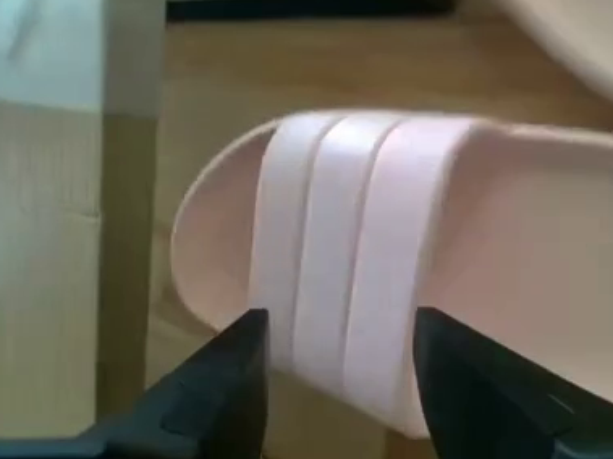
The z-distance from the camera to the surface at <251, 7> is twenty-four centimetres.
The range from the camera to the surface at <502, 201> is nineteen centimetres.
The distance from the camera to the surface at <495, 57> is nineteen centimetres.
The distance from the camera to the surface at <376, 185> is sixteen centimetres.
